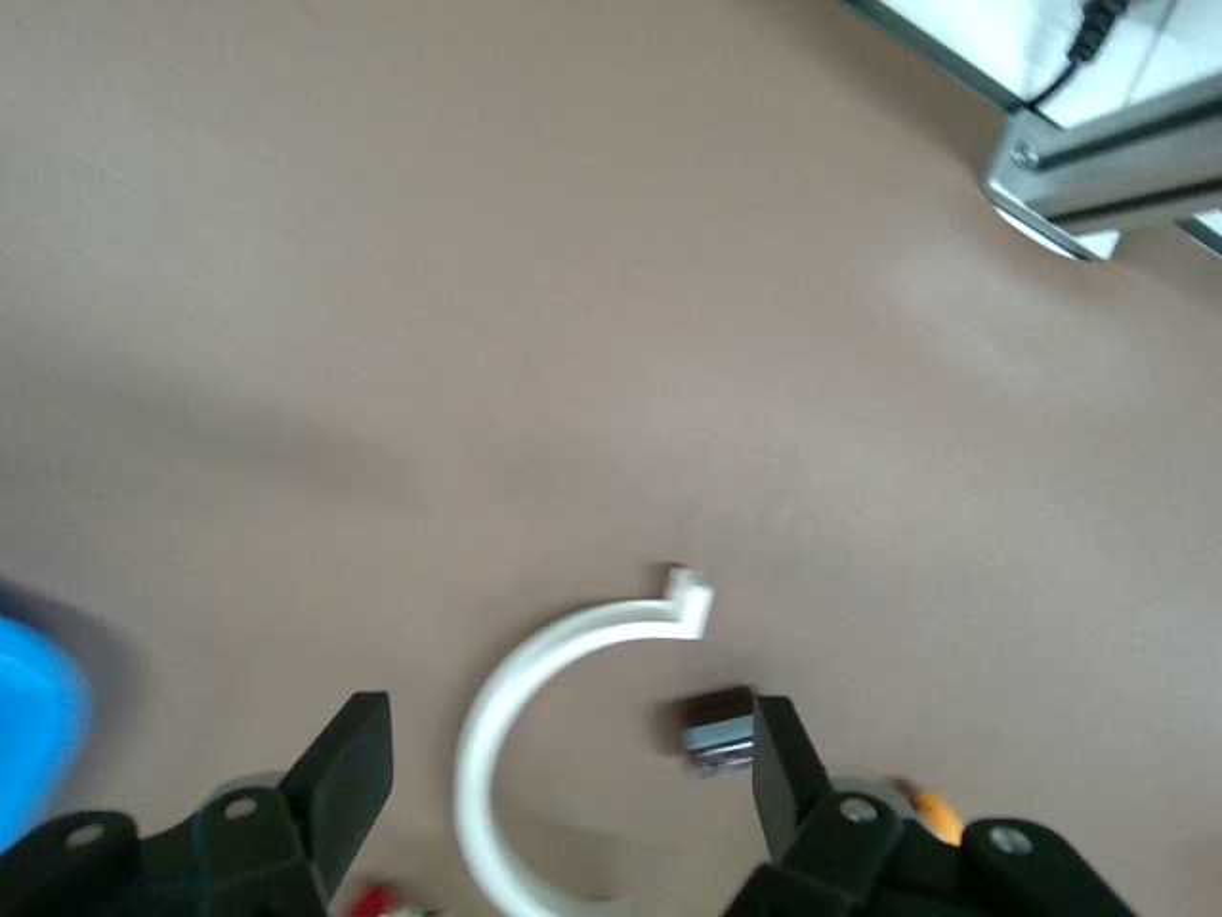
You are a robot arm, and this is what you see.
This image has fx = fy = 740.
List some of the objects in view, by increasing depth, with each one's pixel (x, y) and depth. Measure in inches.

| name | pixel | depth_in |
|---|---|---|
| blue plastic object | [44, 703] | 10.5 |
| white curved plastic hook | [682, 614] | 13.1 |

